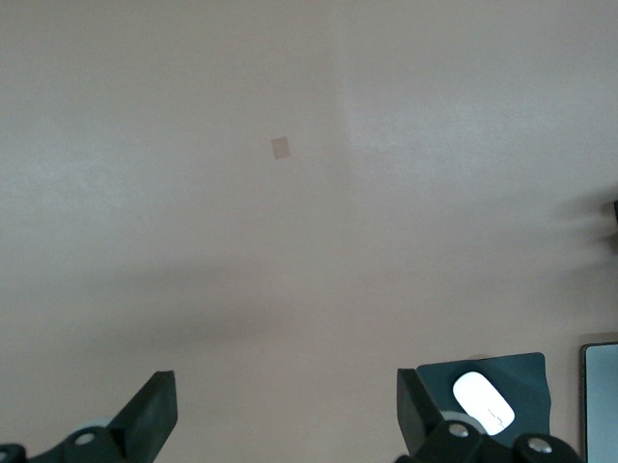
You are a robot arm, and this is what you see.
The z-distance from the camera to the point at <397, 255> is 56.5 cm.
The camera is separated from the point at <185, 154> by 54.6 cm.
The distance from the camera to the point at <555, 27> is 53.3 cm.
